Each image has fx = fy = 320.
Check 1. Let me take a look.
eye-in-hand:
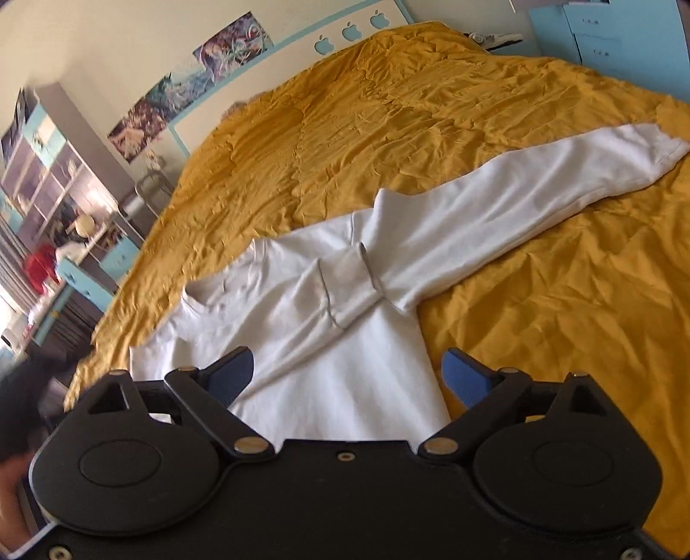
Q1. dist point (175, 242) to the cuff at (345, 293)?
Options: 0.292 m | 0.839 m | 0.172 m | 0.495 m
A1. 0.839 m

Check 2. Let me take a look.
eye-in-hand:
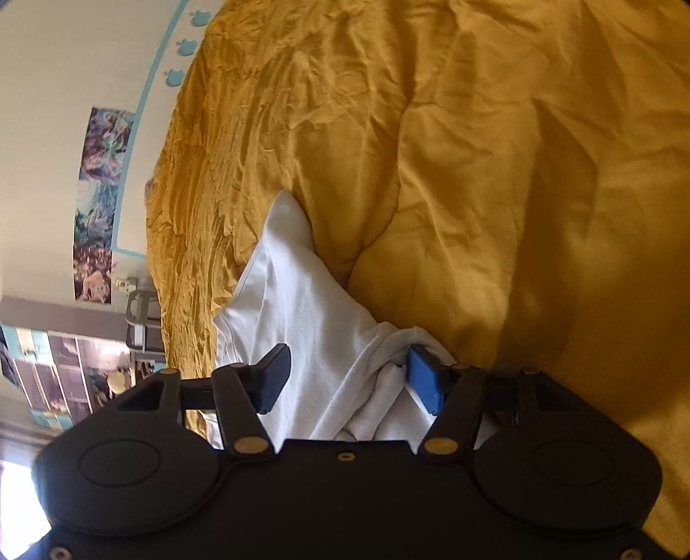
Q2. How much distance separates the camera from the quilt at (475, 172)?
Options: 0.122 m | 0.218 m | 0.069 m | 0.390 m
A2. 0.122 m

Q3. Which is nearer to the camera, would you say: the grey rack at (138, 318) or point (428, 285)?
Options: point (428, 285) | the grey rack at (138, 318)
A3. point (428, 285)

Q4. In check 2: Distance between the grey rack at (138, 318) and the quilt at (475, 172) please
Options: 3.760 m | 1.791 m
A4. 1.791 m

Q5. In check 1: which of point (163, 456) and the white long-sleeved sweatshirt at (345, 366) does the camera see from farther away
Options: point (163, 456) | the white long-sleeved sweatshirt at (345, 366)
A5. the white long-sleeved sweatshirt at (345, 366)

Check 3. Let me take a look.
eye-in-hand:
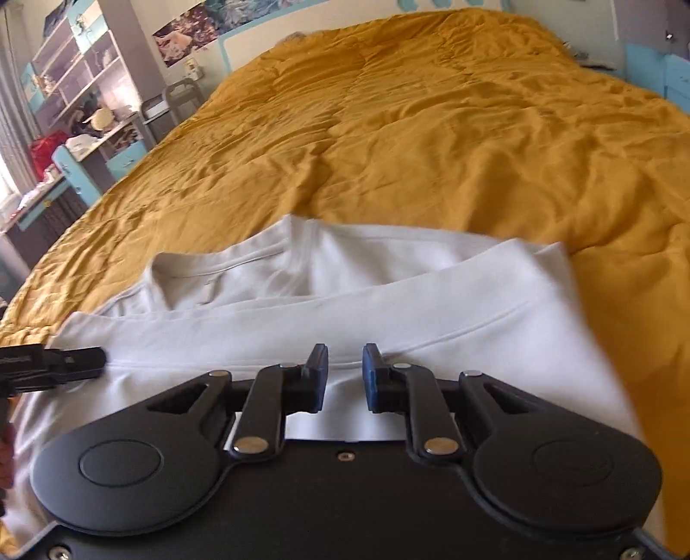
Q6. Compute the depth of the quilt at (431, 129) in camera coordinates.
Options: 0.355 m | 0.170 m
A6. 0.355 m

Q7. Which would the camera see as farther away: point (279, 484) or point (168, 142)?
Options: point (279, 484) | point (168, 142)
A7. point (168, 142)

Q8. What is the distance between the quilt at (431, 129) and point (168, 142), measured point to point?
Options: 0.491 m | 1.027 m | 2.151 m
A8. 1.027 m

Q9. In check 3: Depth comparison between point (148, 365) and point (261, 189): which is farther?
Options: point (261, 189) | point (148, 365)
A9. point (261, 189)

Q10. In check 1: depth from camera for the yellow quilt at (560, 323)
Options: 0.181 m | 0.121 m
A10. 0.181 m

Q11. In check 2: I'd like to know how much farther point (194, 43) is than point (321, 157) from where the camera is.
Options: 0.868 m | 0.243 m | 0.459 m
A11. 0.868 m

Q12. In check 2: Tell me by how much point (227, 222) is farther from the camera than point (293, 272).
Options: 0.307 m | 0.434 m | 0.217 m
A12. 0.307 m

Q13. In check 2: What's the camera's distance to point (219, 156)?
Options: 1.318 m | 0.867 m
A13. 0.867 m

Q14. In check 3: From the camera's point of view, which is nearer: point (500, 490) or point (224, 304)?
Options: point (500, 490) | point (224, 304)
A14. point (500, 490)

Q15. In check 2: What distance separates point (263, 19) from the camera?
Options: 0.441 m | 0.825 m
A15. 0.825 m

